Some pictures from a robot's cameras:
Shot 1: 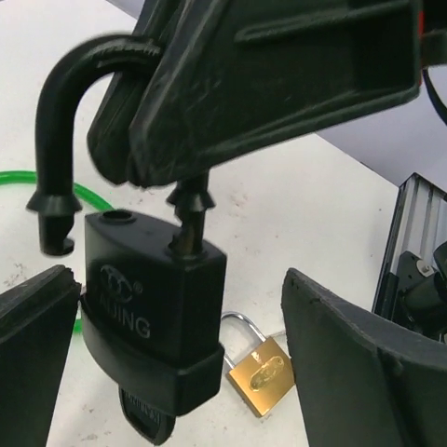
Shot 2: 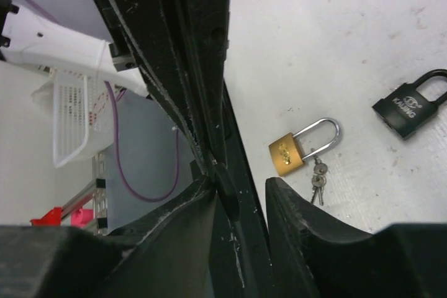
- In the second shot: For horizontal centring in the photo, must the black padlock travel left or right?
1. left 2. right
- 1
